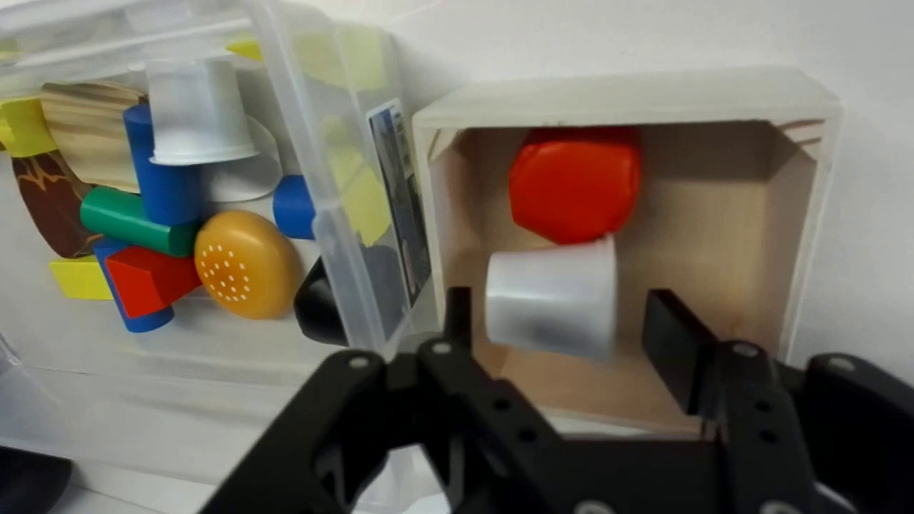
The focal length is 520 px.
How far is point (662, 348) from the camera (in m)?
0.15
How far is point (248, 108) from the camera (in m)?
0.27
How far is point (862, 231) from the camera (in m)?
0.21
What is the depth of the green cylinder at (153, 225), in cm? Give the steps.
True size ≈ 6.7 cm
Edges: (82, 202), (193, 239)
Size in the image = √((193 − 82)² + (239 − 202)²) = 117 px
Distance from the camera = focal length × true size ÷ size in the image = 520 × 6.7 ÷ 117 = 29.8 cm
